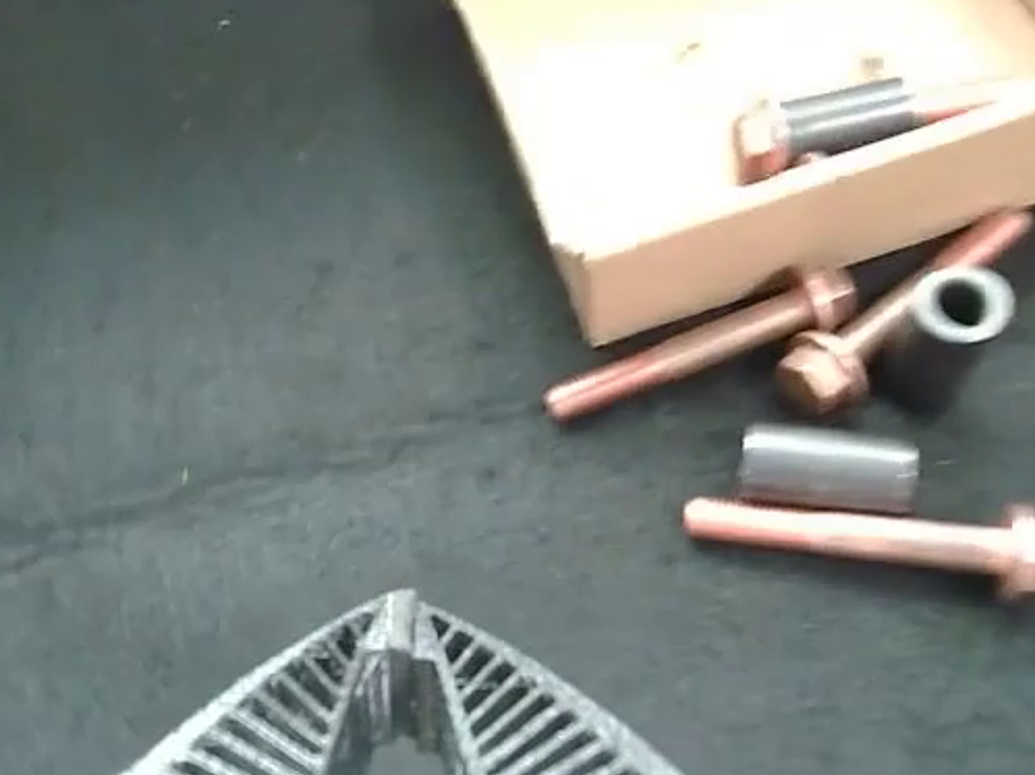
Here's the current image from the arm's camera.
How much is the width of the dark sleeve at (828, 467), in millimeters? 17
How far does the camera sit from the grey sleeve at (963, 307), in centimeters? 19.8
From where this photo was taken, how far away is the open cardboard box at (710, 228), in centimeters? 20.3
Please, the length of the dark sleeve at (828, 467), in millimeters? 36
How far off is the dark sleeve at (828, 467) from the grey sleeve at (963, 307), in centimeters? 4.4
